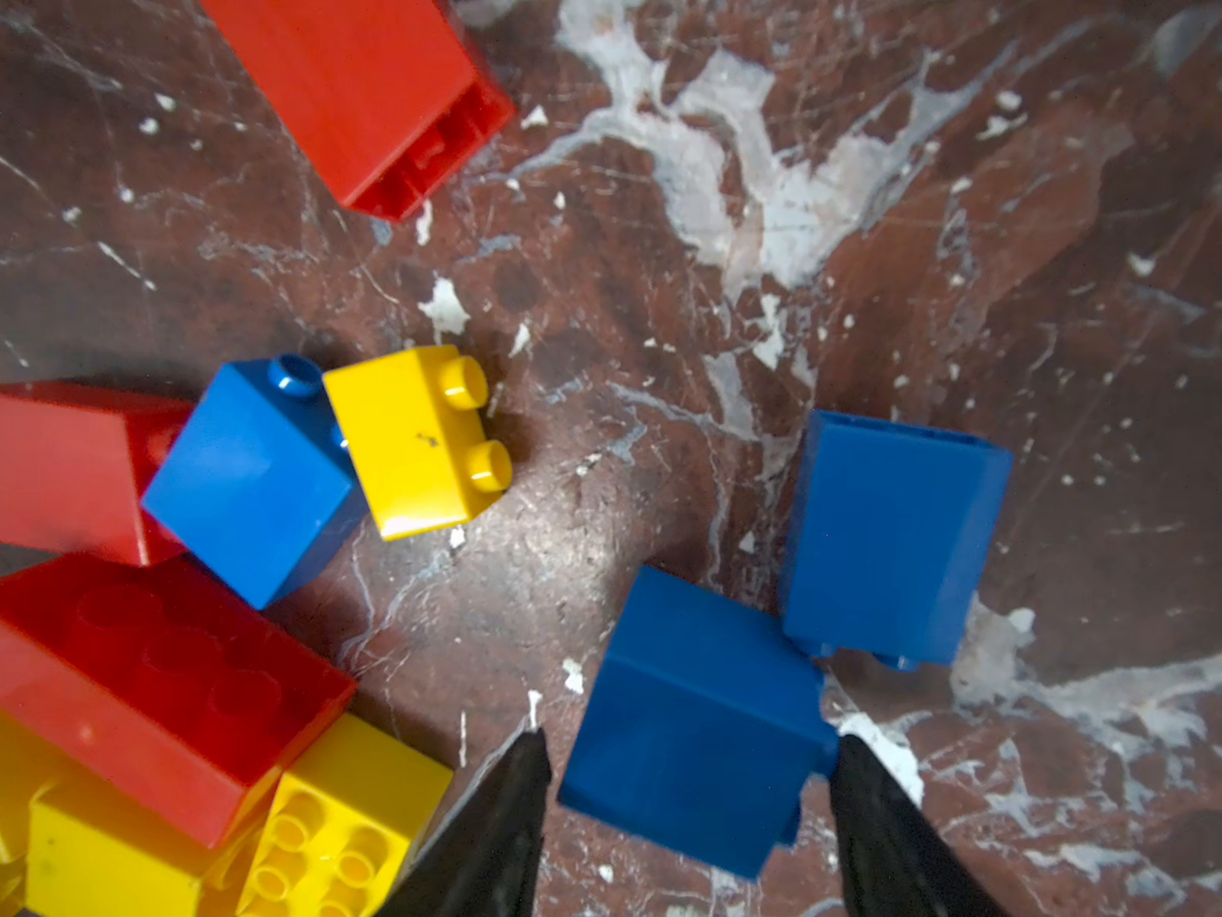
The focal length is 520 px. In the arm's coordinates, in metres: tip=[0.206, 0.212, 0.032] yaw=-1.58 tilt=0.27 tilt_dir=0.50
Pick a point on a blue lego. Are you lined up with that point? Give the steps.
Blue lego: at (680, 673)
Going straight down, the gripper lands at: (676, 757)
Error right in the picture ≈ 0.001 m
Error up in the picture ≈ 0.019 m
Picture right, in the arm's axes = (cos(yaw), sin(yaw)) = (cos(-1.58), sin(-1.58)) = (-0.009, -1.000)
Picture up, in the arm's axes = (-sin(yaw), cos(yaw)) = (1.000, -0.009)
Move = error right × picture right + error up × picture up = 0.001 × (-0.009, -1.000) + 0.019 × (1.000, -0.009) = (0.019, -0.001) m
Target = tip + move = (0.206, 0.212) + (0.019, -0.001) = (0.225, 0.211) m
Length of the move = √(0.019² + (-0.001)²) = 0.019 m
Lined up (within 0.02 m)? 0.019 < 0.02, so yes
